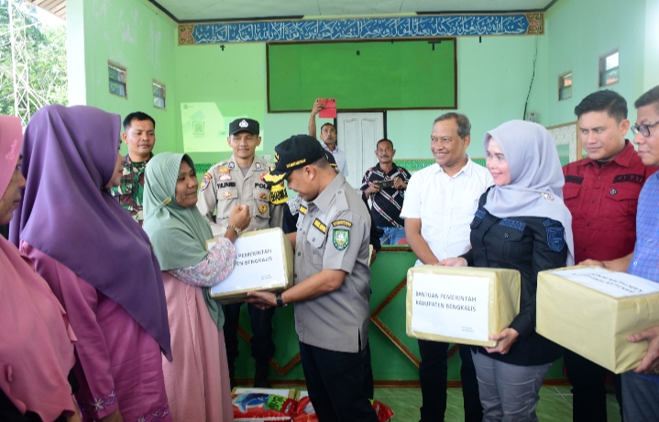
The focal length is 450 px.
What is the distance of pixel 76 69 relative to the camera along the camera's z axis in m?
4.55

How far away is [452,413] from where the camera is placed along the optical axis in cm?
264

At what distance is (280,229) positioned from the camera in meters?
1.89

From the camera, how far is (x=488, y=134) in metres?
1.69

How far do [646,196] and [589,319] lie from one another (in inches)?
23.4

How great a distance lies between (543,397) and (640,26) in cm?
398

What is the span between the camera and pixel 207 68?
7.16 meters

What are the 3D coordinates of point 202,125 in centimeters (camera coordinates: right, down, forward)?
(-203, -136, 718)

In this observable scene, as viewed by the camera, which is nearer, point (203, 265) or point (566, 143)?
point (203, 265)

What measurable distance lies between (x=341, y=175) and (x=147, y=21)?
5.43m

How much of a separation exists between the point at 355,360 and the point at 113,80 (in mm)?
4697

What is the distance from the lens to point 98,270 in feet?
4.08

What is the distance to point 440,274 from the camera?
161 centimetres

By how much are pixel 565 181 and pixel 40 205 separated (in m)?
2.14

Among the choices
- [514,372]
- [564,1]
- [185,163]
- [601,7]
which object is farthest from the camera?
[564,1]

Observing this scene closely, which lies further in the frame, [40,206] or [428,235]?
[428,235]

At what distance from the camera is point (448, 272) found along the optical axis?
1599 millimetres

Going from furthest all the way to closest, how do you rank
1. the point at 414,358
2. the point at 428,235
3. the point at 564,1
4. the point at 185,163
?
the point at 564,1, the point at 414,358, the point at 428,235, the point at 185,163

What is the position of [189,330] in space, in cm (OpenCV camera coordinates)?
(-56, 48, 182)

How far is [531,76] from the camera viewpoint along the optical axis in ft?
22.7

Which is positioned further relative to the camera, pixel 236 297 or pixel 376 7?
pixel 376 7

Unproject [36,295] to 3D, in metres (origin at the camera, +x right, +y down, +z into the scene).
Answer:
(-0.69, 0.20, 1.07)

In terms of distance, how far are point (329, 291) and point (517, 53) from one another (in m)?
6.47
